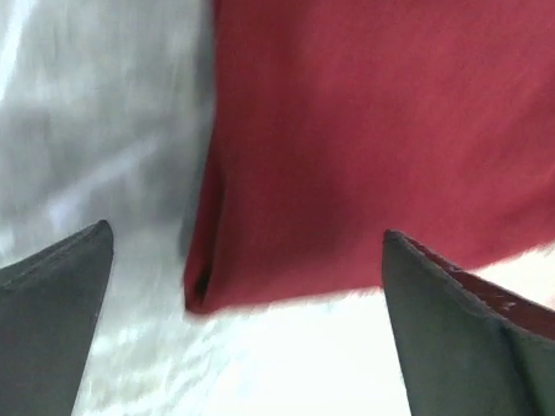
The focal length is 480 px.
The lateral offset of the dark maroon cloth t-shirt @ (436, 49) from the gripper fingertips is 7.5 cm to the right.
Moving straight along its axis, the tool tip reaches the level of the dark maroon cloth t-shirt @ (436, 49) after 8.5 cm.
